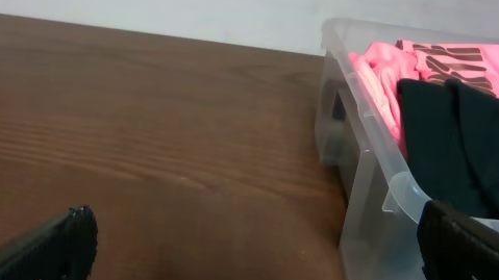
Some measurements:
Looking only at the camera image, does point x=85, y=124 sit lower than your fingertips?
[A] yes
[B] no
B

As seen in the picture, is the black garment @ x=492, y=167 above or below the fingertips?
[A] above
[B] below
A

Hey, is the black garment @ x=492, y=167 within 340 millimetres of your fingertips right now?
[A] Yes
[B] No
A

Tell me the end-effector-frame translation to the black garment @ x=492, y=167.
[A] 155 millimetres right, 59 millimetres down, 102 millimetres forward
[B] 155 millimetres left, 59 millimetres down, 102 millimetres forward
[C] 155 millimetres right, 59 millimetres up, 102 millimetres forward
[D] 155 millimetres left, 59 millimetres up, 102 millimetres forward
A

